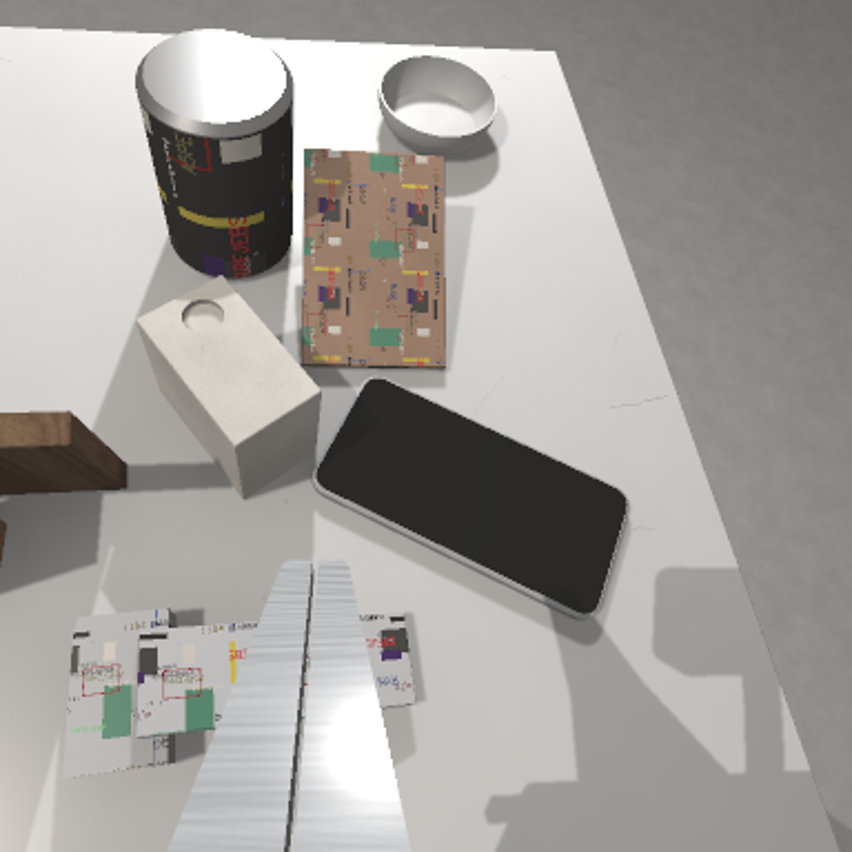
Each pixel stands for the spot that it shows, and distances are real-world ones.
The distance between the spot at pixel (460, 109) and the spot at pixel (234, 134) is 0.24 meters.
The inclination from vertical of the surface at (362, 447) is 90°.
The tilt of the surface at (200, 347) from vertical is 90°.
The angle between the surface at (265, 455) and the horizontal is 90°.
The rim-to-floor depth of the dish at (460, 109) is 0.02 meters.
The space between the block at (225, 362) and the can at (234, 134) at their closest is 0.05 meters.
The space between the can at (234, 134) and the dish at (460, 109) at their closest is 0.10 meters.
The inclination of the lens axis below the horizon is 62°.
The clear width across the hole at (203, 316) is 0.02 meters.
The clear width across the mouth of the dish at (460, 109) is 0.08 meters.
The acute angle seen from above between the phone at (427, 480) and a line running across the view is 23°.
